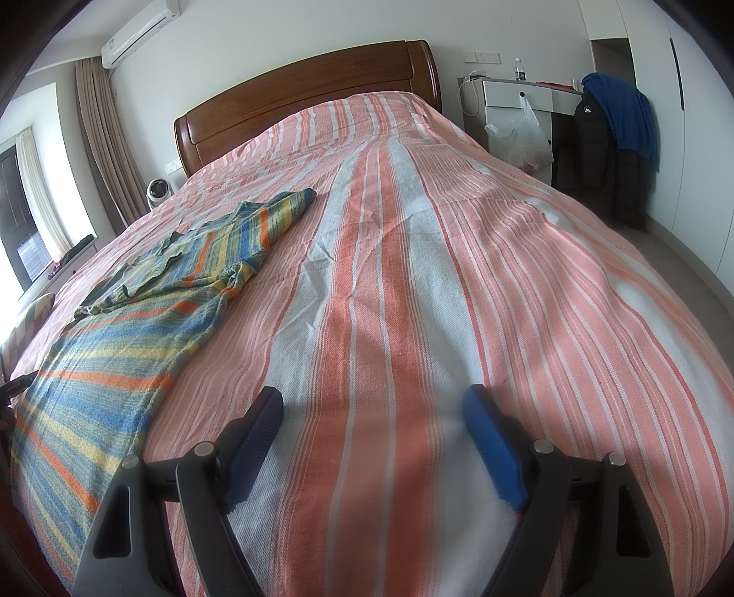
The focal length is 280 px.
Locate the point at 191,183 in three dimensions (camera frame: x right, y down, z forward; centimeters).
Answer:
(-103.7, -76.8, 127.8)

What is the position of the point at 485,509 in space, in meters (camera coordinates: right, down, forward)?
(0.034, 0.057, 0.065)

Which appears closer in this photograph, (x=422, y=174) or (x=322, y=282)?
(x=322, y=282)

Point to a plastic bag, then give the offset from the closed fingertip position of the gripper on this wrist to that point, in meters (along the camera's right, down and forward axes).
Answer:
(518,133), offset (0.712, -0.913, 0.889)

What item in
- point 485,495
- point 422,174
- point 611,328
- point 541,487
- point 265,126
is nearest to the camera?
point 541,487

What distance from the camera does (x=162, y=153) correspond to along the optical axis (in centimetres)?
153.1

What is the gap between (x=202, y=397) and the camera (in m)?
0.115

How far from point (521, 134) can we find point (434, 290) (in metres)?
1.419

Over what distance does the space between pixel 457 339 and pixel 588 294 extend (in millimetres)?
76

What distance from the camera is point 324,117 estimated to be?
44.06 inches

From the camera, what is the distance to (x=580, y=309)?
10.7cm

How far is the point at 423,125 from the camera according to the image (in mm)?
942

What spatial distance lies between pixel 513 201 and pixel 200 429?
0.822ft

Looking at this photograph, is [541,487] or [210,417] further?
[210,417]

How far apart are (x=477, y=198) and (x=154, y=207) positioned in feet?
7.806

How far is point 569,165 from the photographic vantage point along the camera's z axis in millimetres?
1171

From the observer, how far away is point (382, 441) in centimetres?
8.9

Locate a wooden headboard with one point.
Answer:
(298, 87)

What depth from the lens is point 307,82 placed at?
118.7 cm
